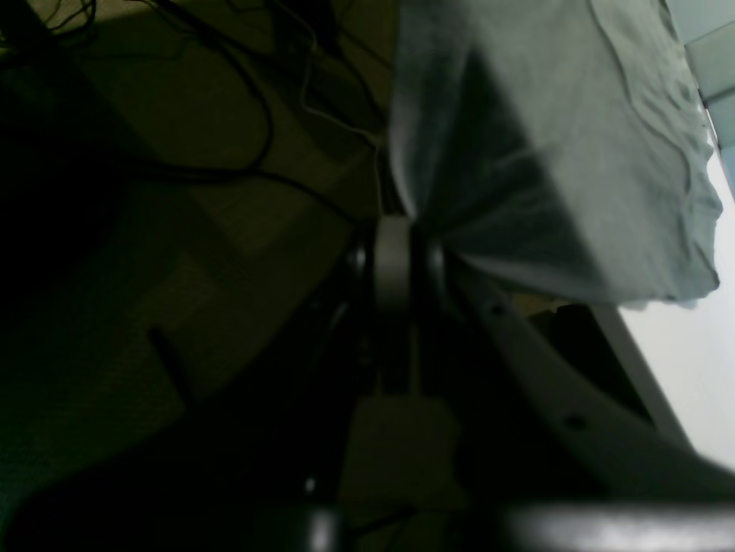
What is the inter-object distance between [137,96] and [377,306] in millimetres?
845

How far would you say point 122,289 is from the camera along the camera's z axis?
68.8 centimetres

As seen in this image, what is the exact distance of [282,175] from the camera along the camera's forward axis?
91.7cm

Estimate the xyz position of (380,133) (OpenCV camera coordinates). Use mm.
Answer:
(37, -390, 1153)

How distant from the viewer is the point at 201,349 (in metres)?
0.741

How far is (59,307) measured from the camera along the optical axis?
634 millimetres

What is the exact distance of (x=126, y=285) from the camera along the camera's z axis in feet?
2.271

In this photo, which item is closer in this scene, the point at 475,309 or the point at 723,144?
the point at 475,309

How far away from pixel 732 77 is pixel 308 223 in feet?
2.683

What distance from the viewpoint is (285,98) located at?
97.1 cm

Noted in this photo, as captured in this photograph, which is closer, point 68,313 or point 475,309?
point 475,309

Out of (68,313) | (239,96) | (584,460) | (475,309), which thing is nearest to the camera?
(584,460)

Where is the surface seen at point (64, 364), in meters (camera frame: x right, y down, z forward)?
(-0.424, 0.125, 0.625)

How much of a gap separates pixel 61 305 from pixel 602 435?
747 mm

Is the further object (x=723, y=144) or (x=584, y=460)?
(x=723, y=144)

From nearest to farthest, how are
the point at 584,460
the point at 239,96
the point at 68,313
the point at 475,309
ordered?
the point at 584,460
the point at 475,309
the point at 68,313
the point at 239,96

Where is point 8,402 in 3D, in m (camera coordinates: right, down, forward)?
(-0.466, 0.165, 0.581)

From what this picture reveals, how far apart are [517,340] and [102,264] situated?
74.3cm

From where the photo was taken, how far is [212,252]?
0.786 metres

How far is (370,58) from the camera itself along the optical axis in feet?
3.927

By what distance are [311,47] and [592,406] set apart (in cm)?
117.9

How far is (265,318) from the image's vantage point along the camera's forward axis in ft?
2.707

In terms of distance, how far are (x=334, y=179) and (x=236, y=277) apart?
35.2cm
